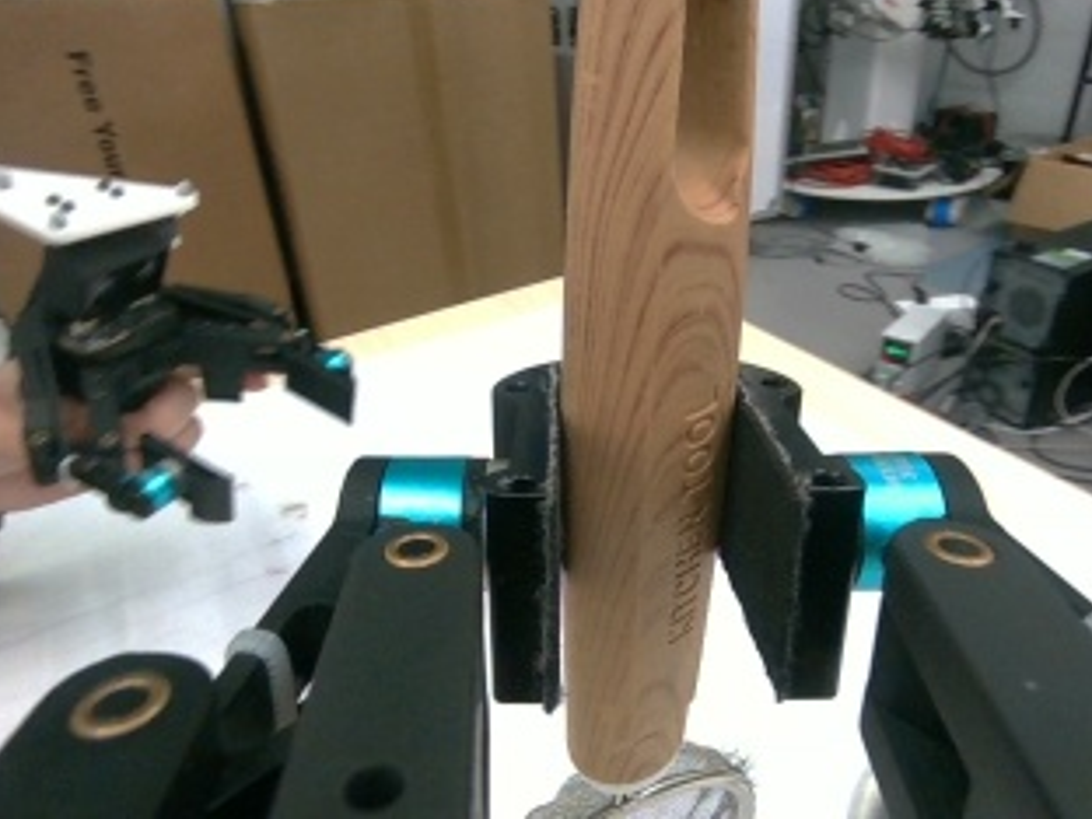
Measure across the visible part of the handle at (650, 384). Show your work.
True size ≈ 2.1 cm
Edge pixels: (562, 380), (734, 388)
Size in pixels = √((734 − 562)² + (388 − 380)²) = 172 px
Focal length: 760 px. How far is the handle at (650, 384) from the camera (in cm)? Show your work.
Depth = focal length × true size ÷ size in pixels = 760 × 2.1 ÷ 172 = 9.3 cm
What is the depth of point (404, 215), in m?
1.93
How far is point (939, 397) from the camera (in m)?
1.73
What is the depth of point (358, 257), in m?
1.91
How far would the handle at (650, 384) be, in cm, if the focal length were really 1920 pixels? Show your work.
Depth = focal length × true size ÷ size in pixels = 1920 × 2.1 ÷ 172 = 23.4 cm
